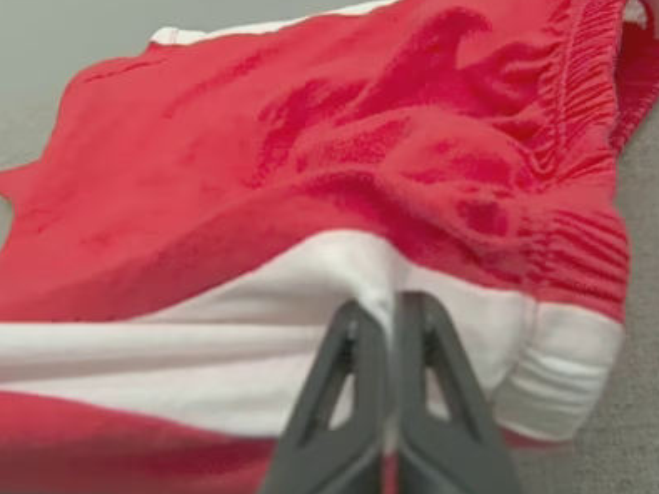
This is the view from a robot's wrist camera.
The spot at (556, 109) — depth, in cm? 22.0 centimetres
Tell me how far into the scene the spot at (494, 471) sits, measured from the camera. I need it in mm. 75 millimetres
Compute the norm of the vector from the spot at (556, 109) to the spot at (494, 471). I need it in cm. 16.2 centimetres
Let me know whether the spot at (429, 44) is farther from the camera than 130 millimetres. Yep
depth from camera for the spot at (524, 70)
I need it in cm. 23.7 centimetres
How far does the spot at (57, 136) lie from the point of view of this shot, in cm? 37.7 centimetres
